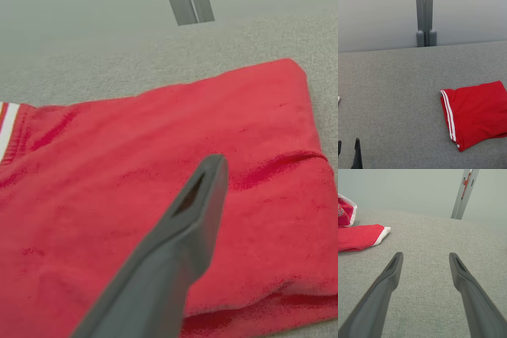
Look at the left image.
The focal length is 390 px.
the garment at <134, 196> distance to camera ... 8.1 in
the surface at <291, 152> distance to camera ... 7.3 in
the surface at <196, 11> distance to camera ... 29.3 in
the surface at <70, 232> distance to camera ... 8.1 in
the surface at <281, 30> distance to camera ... 14.2 in
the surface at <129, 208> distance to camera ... 7.9 in
